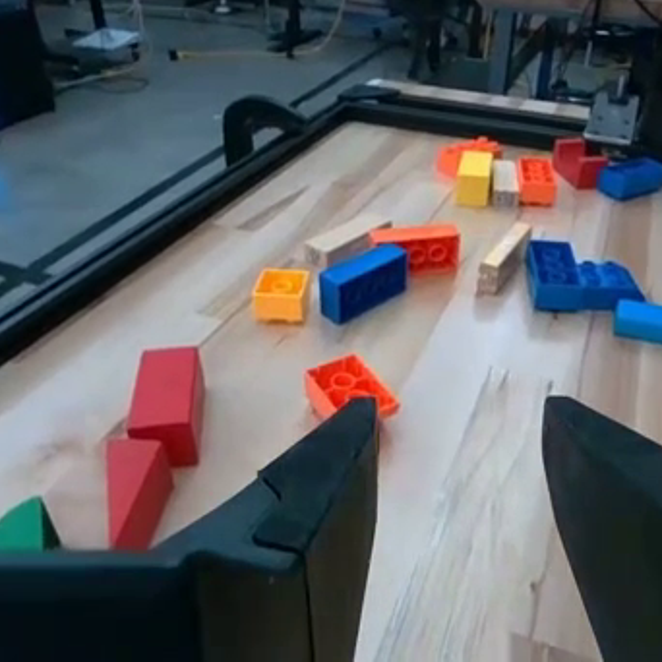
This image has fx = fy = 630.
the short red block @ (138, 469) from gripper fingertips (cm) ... 21.5
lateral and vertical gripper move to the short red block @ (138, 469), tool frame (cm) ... left: 12.7, down: 10.1
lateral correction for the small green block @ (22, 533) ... left
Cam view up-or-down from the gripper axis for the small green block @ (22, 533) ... down
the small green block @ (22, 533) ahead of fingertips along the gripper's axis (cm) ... 10.4
